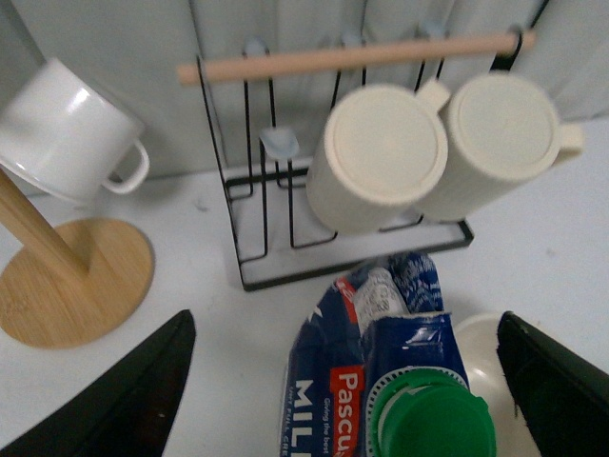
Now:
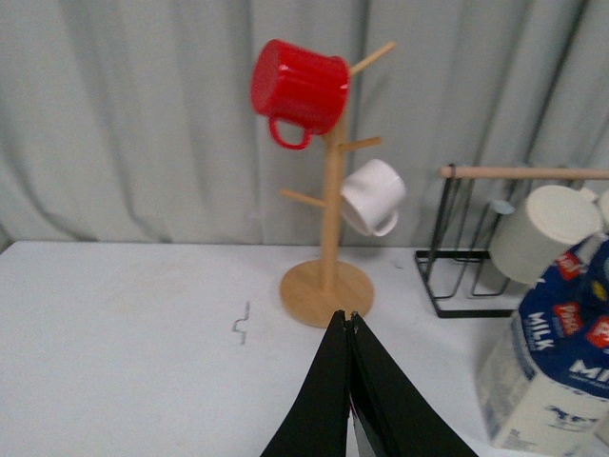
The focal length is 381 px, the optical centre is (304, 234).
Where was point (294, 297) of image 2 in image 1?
[17, 304]
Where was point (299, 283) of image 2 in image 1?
[30, 274]
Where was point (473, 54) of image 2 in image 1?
out of view
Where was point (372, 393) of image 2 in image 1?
on the gripper
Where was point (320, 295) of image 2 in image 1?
[60, 292]
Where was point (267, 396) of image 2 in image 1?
out of view
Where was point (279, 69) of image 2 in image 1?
out of view
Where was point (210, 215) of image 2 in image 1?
out of view
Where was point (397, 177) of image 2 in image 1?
[95, 98]
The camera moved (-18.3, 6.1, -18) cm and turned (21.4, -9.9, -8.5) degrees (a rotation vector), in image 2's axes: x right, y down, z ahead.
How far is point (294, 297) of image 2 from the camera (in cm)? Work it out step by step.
Same point in image 1: (17, 304)
Lens distortion: small
Corrected for the turn = (17, 304) rotated by (-21.4, 9.9, 8.5) degrees = (65, 409)
Parallax in x = 65 - 294 = -229 px
Pixels from centre = 65 - 304 = -239 px
Depth = (focal length * move right - pixels from centre * move ahead) / parallax = (381 * (-18.3) - (-239) * (-18)) / (-229) = (-6972.3 - 4302) / (-229) = -11274.3 / (-229) = 49.2 cm
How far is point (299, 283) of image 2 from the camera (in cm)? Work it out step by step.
Same point in image 1: (30, 274)
Lens distortion: small
Corrected for the turn = (30, 274) rotated by (-21.4, 9.9, 8.5) degrees = (88, 380)
Parallax in x = 88 - 299 = -211 px
Pixels from centre = 88 - 304 = -216 px
Depth = (focal length * move right - pixels from centre * move ahead) / parallax = (381 * (-18.3) - (-216) * (-18)) / (-211) = (-6972.3 - 3888) / (-211) = -10860.3 / (-211) = 51.5 cm
